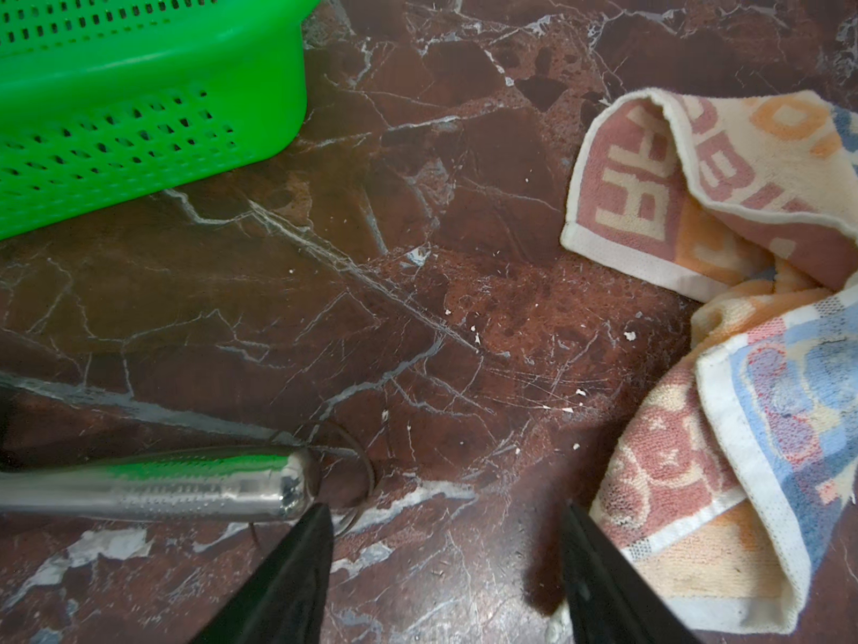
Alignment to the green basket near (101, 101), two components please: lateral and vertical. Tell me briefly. The offset is 93 mm to the left and 93 mm up.
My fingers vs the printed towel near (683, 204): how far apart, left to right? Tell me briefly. Close to 146 mm to the right.
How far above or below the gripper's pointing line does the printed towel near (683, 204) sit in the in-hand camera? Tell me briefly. Moving 48 mm up aligns it.
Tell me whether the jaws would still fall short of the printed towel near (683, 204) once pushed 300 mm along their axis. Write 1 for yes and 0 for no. 0
